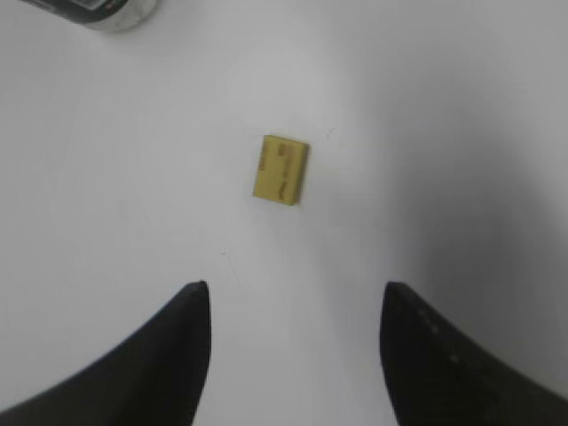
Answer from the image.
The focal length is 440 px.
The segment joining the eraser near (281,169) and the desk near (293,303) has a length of 7 cm.
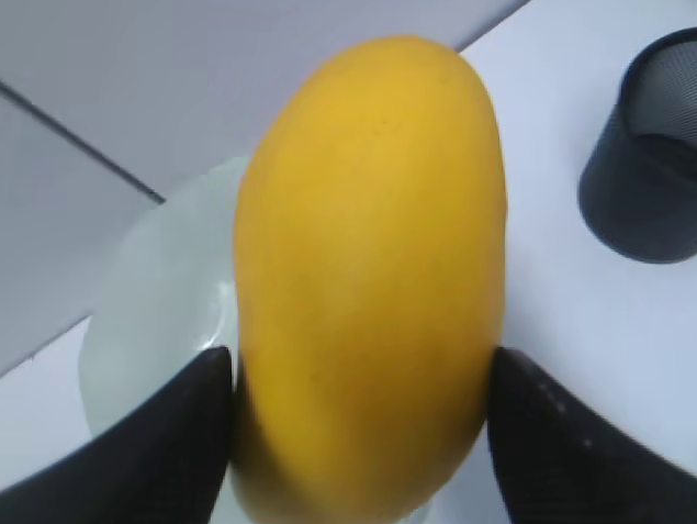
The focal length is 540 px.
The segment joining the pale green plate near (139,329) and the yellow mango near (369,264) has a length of 24 cm.
